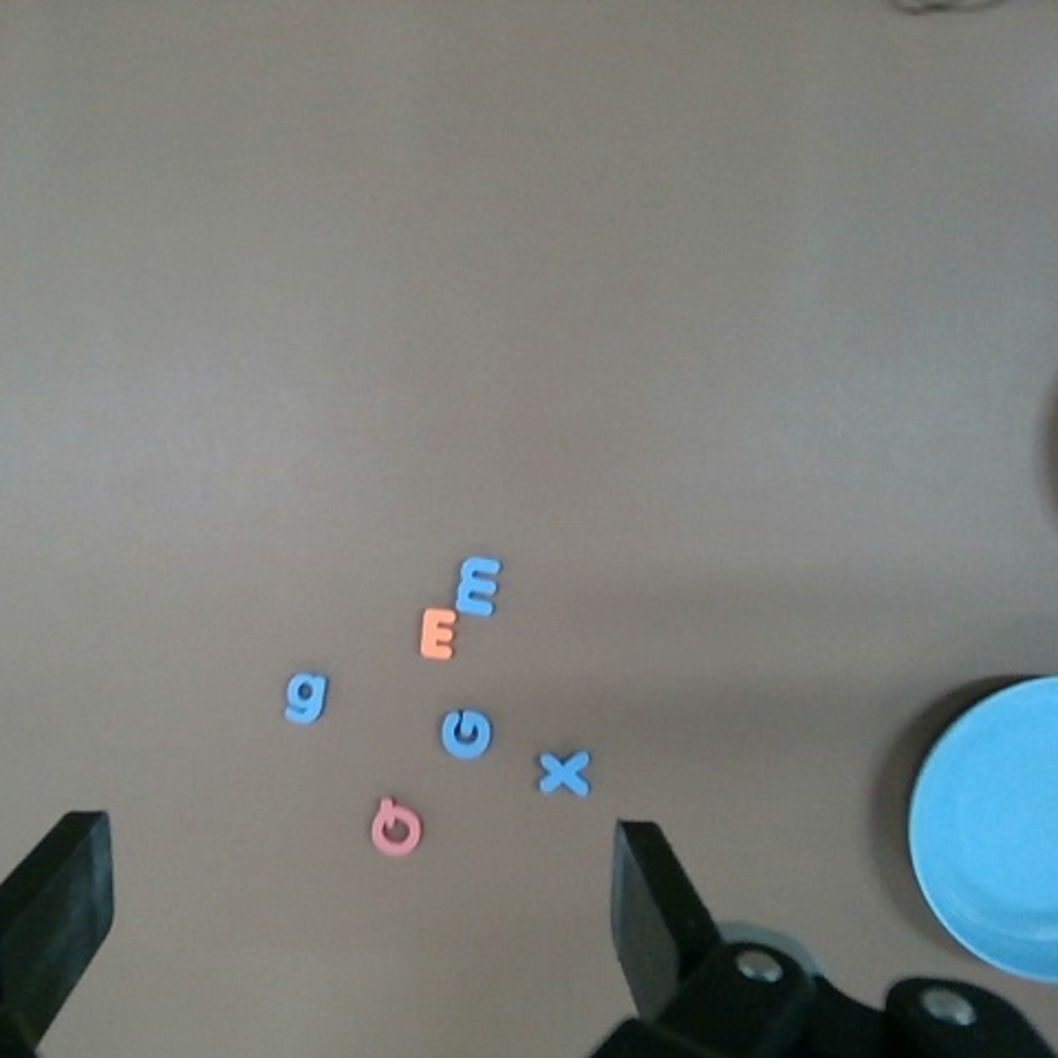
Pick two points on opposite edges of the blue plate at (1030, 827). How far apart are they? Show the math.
Actual size: about 18.7 cm
Edge pixels: (1010, 686), (1010, 973)
Apparent size = 973 - 686 = 287 px
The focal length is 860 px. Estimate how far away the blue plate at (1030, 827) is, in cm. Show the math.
Distance from the camera = focal length * actual size / apparent size = 860 * 18.7 / 287 = 56.0 cm
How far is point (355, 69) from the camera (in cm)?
55.8
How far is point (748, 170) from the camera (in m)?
0.56
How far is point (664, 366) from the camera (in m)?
0.56
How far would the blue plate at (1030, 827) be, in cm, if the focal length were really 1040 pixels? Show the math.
Distance from the camera = focal length * actual size / apparent size = 1040 * 18.7 / 287 = 67.8 cm
